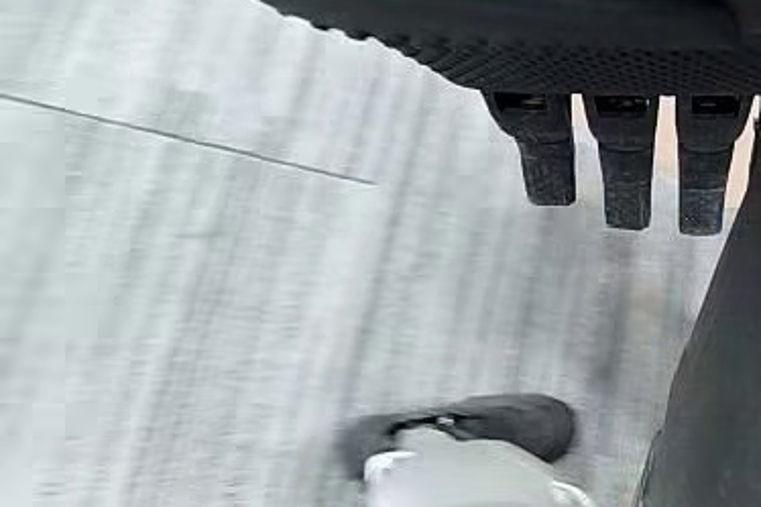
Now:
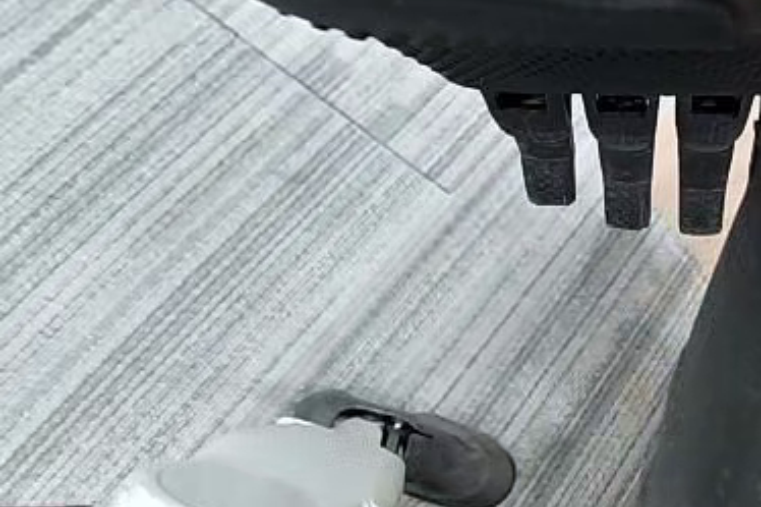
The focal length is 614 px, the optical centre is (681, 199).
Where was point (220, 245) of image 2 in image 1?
[175, 332]
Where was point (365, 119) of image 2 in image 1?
[250, 144]
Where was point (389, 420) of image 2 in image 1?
[433, 419]
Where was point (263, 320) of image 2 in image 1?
[257, 384]
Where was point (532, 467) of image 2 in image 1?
[586, 397]
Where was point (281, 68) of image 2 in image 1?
[131, 129]
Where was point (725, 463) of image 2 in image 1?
on the gripper
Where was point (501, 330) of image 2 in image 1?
[498, 291]
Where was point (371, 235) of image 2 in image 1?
[321, 257]
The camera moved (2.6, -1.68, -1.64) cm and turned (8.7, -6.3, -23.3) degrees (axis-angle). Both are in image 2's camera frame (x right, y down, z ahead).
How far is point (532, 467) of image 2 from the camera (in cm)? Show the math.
In image 1: (586, 397)
Lens distortion: small
With the camera's turn undone = (586, 397) rotated by (-8.7, 6.3, 23.3) degrees = (557, 455)
Disparity in x = 557 − 532 = 25 px
Pixels from centre = 557 − 681 = -124 px
Depth = (focal length × move right − pixels from centre × move ahead) ÷ disparity = (614 × 2.6 − (-124) × (-1.64)) ÷ 25 = (1596.4 − 203.36) ÷ 25 = 1393.04 ÷ 25 = 55.7 cm
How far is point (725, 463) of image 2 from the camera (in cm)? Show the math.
In image 1: it moves with the camera, so can't triangulate
Depth by eye ≈ 7.0 cm
